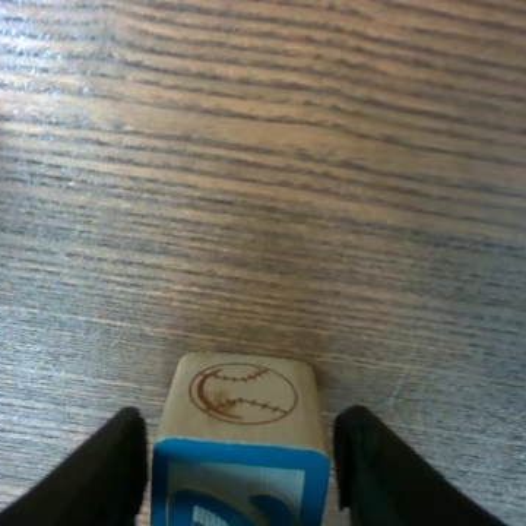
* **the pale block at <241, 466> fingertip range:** 1.7 centimeters.
